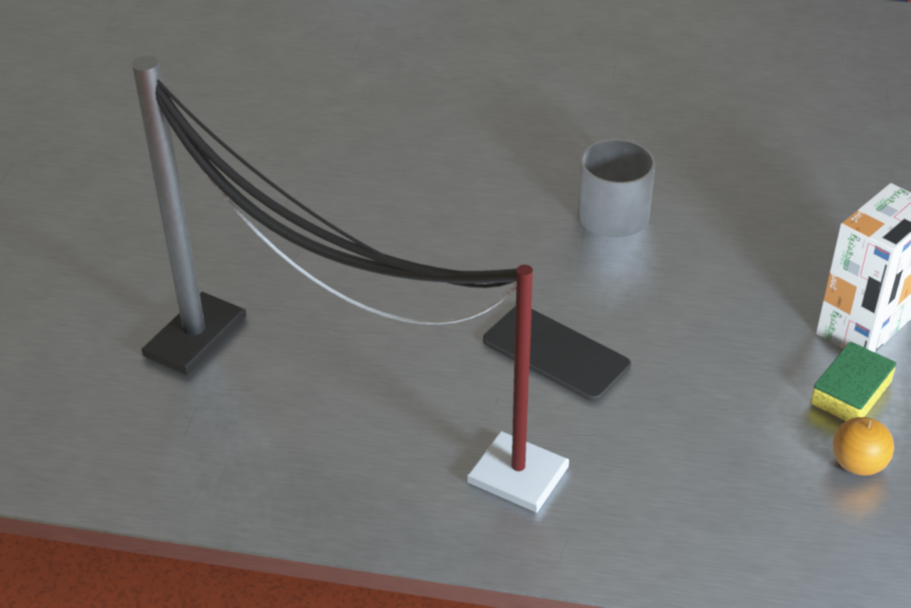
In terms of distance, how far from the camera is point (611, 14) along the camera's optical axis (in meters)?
2.150

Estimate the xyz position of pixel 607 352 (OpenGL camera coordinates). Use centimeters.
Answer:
(17.2, -5.5, -159.9)

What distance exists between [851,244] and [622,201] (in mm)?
305

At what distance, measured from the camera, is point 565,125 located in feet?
6.357

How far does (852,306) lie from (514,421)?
0.426 meters

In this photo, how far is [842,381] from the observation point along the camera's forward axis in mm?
1530

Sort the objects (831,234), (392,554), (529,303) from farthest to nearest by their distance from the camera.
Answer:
(831,234) > (392,554) > (529,303)

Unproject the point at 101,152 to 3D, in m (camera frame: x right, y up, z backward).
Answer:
(-0.476, 0.204, -1.903)

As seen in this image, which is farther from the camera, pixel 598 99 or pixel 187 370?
pixel 598 99

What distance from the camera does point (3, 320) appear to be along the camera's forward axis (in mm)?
1659

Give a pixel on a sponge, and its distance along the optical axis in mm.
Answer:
(852, 382), 1529 mm

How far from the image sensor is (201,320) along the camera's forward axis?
1611 mm

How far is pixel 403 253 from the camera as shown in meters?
1.743

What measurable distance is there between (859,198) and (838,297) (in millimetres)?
286

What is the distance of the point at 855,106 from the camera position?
1965 mm

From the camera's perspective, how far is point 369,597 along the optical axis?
2456mm

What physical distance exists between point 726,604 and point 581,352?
358mm

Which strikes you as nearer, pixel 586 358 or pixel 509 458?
pixel 509 458
